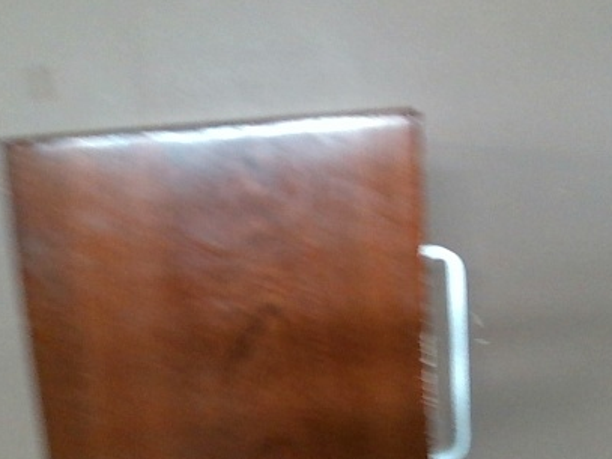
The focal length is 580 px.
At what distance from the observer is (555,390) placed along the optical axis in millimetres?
582

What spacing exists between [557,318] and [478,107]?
0.22 m

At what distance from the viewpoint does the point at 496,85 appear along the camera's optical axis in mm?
563

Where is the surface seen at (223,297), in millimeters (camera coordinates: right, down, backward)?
(-52, 43, -362)

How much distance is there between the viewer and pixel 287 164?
0.36 metres

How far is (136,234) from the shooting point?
1.181 feet

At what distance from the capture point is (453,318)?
57.5cm

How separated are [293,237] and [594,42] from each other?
0.39 metres

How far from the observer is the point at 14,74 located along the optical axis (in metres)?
0.56

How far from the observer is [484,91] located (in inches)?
22.16

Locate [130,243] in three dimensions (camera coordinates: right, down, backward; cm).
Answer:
(-10.8, 0.9, -36.0)

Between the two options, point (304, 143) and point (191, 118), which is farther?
point (191, 118)

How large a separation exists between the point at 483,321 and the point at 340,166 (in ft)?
0.98

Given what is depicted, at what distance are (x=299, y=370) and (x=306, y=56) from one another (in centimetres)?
31.7

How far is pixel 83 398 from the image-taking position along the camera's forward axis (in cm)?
36.6

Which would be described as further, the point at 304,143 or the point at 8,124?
the point at 8,124

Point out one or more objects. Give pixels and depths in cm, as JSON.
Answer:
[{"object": "box", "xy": [223, 369], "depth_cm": 36.5}]
